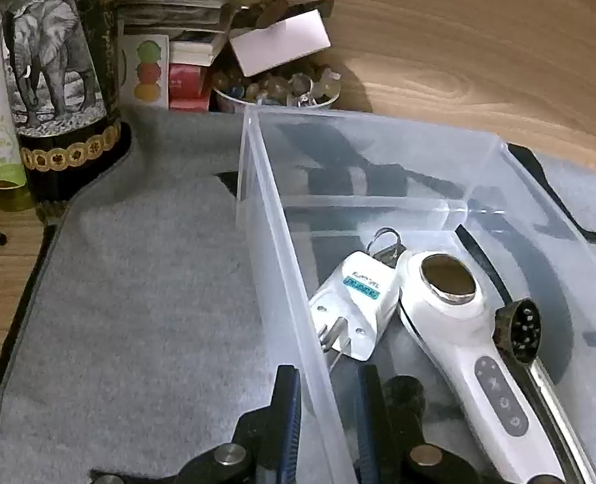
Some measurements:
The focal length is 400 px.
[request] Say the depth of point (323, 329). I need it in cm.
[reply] 17cm.
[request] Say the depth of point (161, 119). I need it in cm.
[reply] 27cm.
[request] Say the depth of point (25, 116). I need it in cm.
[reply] 17cm.
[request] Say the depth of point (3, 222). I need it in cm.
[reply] 23cm.
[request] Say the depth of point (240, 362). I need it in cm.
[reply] 18cm.
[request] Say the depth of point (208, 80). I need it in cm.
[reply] 28cm.
